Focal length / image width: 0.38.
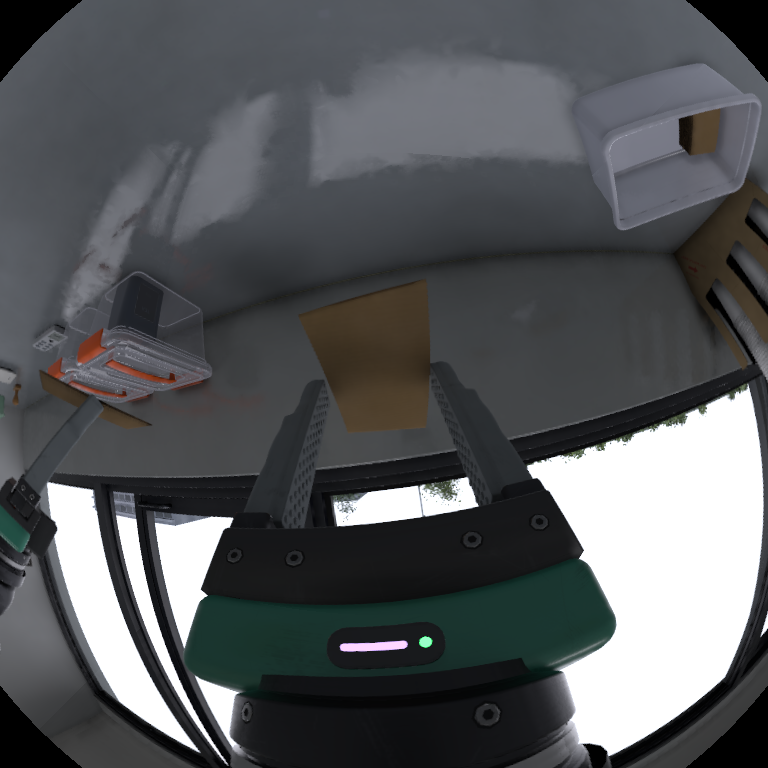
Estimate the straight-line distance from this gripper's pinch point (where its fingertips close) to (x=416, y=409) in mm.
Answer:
42

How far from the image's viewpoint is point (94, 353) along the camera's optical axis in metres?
0.272

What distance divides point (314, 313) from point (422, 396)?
3.55 inches

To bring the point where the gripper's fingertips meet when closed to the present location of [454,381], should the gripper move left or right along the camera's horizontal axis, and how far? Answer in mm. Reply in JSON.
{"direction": "right", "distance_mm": 37}

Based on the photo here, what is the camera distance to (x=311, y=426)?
123 millimetres

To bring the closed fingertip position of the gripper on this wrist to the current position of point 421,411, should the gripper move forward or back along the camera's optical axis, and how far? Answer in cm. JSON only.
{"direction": "forward", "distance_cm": 3.2}

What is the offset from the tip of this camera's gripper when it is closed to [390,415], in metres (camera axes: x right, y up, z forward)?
(0.007, -0.022, 0.032)

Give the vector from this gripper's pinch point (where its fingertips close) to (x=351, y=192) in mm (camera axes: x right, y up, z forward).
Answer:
(-37, 234, 138)

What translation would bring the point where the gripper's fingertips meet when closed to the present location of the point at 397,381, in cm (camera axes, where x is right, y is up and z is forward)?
(1.1, 0.1, 0.2)

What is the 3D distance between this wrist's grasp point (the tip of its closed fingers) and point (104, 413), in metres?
0.271

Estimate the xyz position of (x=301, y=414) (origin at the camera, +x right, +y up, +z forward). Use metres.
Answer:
(-0.037, -0.014, 0.129)

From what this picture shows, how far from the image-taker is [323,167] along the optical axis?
26.1 cm

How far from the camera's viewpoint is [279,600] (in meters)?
0.043

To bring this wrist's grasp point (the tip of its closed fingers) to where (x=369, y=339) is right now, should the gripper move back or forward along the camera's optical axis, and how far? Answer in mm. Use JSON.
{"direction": "back", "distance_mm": 26}

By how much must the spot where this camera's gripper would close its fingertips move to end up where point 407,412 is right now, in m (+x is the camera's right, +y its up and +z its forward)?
(0.019, -0.019, 0.031)

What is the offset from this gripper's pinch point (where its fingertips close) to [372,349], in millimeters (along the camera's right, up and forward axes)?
(-3, 17, -20)

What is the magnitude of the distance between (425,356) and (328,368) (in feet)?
0.172

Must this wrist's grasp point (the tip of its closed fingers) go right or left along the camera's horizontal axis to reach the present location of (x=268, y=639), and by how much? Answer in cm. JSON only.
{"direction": "left", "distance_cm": 1.7}

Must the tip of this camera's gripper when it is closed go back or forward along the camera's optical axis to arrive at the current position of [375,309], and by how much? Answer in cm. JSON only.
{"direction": "back", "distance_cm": 4.0}

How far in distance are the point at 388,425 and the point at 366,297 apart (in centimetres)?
11.1
